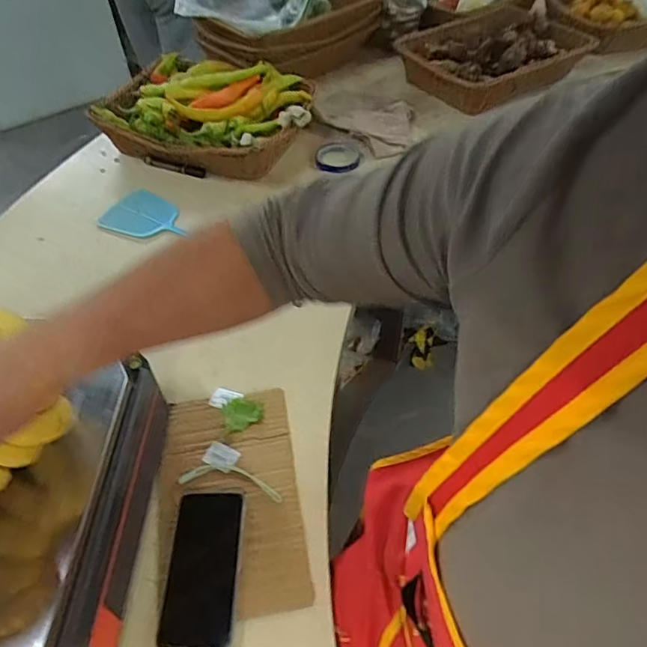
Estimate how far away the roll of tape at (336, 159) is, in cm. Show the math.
Opposite edges: (315, 156), (361, 160)
Real span ≈ 9.3 cm
Span in the image = √((361 - 315)² + (160 - 156)²) = 46 px
Focal length ≈ 530 px
Depth = focal length × real span / span in the image = 530 × 9.3 / 46 = 107.2 cm
